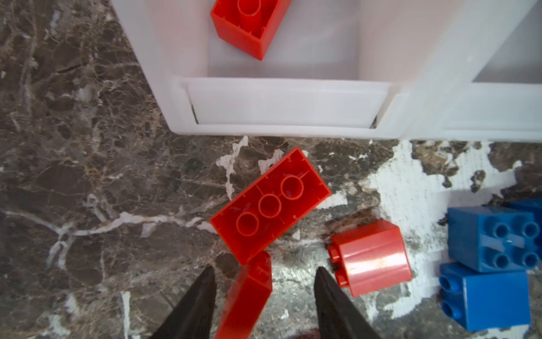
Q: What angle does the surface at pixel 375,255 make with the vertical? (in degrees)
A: 89
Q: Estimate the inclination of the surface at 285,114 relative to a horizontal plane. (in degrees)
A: 39
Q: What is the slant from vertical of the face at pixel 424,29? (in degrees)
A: 0
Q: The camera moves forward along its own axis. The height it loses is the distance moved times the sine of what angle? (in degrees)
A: 88
